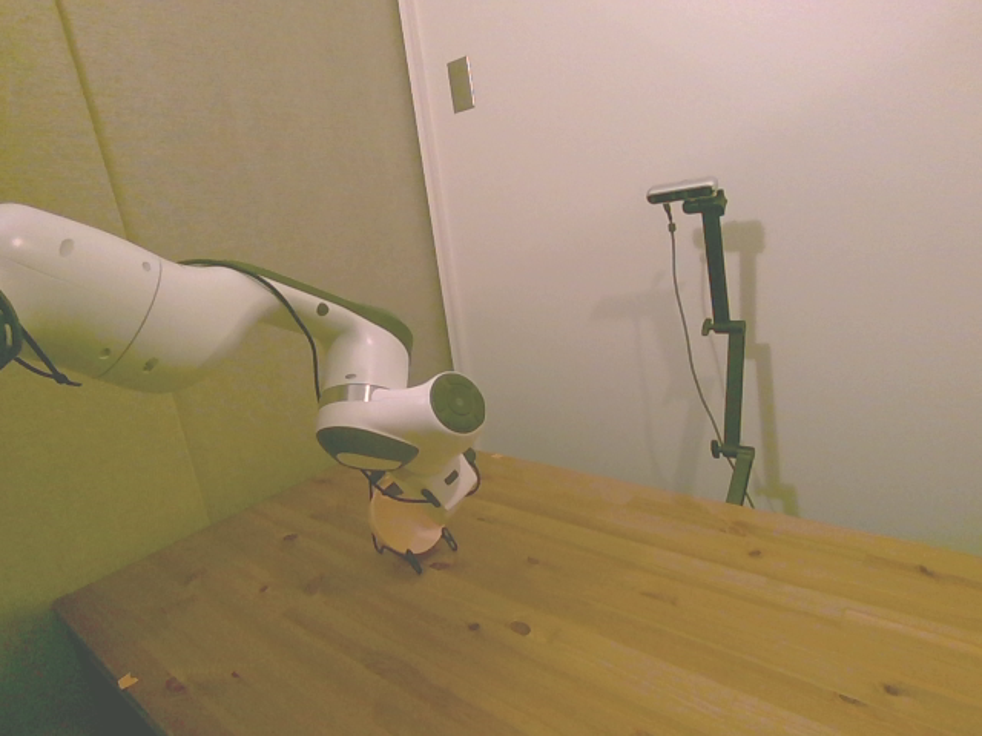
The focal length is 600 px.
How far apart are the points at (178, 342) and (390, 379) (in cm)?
23.2
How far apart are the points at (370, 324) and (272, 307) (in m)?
0.119
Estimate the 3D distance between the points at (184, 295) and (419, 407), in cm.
24.5
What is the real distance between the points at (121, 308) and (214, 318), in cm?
7.0
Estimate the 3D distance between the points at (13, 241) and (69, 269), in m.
0.034
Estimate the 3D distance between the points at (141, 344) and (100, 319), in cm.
3.2
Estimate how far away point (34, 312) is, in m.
0.400
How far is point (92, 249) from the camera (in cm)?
42.4
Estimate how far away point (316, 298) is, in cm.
61.8
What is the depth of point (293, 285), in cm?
59.7
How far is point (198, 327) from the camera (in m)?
0.475
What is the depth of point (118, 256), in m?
0.437
